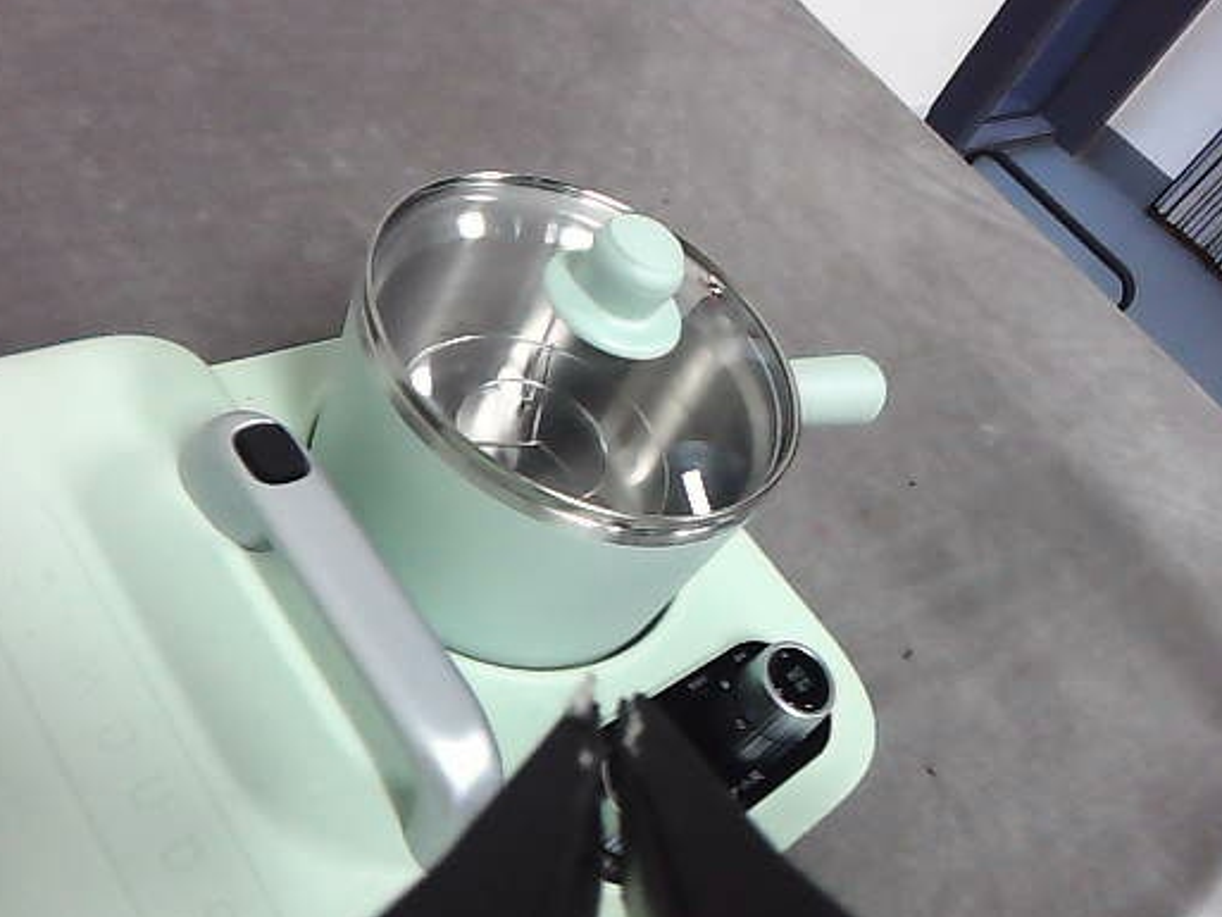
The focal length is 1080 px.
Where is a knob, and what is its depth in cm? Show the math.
Pixel: (787, 687)
Edge pixels: (779, 643), (793, 740)
Size in pixels = √((793 − 779)² + (740 − 643)²) = 98 px
Physical size ≈ 3.5 cm
Distance from the camera = focal length × physical size ÷ size in pixels = 1080 × 3.5 ÷ 98 = 38.6 cm
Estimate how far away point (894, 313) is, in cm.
74.6
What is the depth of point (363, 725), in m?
0.30
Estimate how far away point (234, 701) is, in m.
0.29
